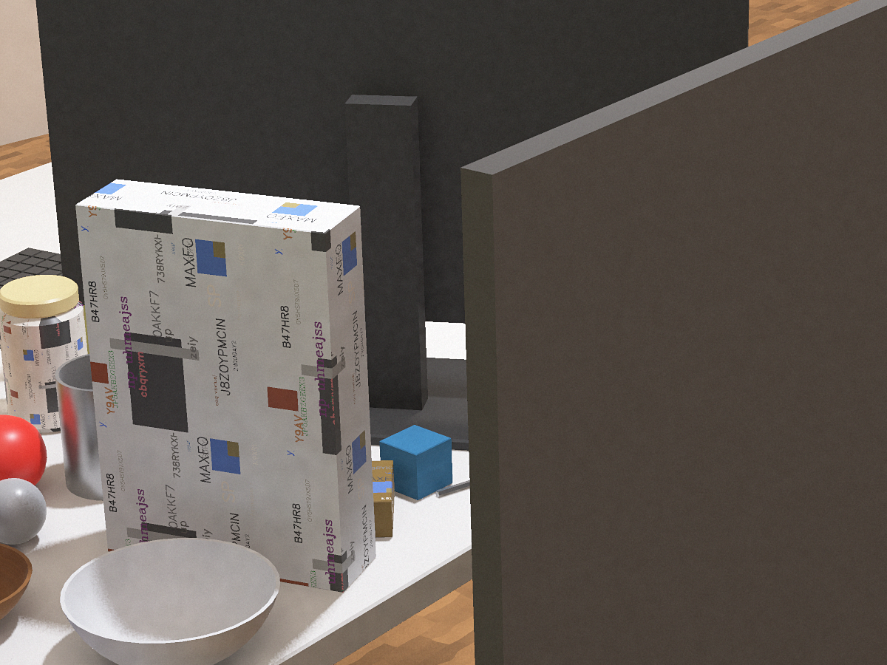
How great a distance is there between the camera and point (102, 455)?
1.796 metres

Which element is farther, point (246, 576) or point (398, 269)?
point (398, 269)

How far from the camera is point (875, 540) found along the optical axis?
1598mm

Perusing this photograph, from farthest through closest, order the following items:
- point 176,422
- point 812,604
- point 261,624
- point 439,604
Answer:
point 439,604, point 176,422, point 261,624, point 812,604

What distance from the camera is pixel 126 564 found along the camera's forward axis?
1.729 m

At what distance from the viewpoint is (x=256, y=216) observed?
5.526 ft

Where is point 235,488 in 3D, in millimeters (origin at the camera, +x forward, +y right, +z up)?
(1760, -153, -115)

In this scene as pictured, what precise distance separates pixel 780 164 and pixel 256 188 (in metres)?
0.716

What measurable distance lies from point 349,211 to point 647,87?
338 mm

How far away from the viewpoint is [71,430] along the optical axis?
1.899 meters

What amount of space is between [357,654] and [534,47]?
120.0 cm

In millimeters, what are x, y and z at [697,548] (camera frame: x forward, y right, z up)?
(1413, 150, -128)

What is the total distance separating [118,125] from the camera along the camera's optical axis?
2.015 meters

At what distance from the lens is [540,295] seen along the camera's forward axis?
1229mm

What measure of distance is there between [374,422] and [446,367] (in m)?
0.128

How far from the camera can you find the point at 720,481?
1.417m

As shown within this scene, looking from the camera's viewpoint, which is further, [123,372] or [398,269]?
[398,269]
